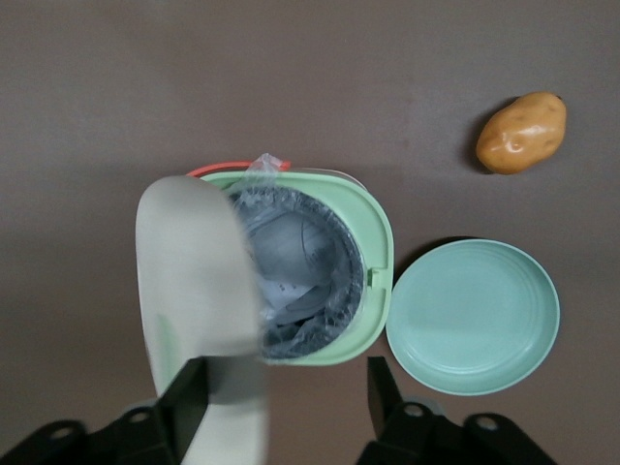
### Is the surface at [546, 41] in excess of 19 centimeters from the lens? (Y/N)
Y

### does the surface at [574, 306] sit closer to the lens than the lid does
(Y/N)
N

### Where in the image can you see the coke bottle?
no coke bottle in this image

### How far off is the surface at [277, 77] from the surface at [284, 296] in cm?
26.4

